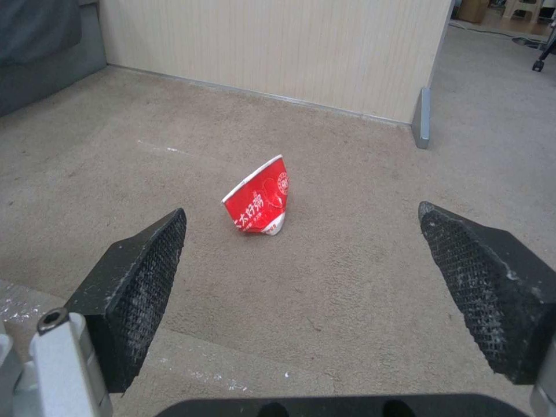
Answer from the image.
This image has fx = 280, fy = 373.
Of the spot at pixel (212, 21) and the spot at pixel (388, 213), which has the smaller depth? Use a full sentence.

Comparing how far the spot at pixel (212, 21) and the spot at pixel (388, 213) are from the camera, the nearer is the spot at pixel (388, 213).

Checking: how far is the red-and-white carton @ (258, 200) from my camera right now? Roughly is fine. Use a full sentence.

The depth of the red-and-white carton @ (258, 200) is 575 mm.

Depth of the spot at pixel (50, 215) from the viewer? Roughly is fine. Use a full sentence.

The spot at pixel (50, 215) sits 572 mm from the camera.

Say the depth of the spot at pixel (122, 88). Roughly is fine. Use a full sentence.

The spot at pixel (122, 88) appears at a camera distance of 1011 mm.

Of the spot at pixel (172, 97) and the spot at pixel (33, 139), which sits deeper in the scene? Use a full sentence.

Measured from the camera, the farther of the spot at pixel (172, 97) and the spot at pixel (33, 139) is the spot at pixel (172, 97).

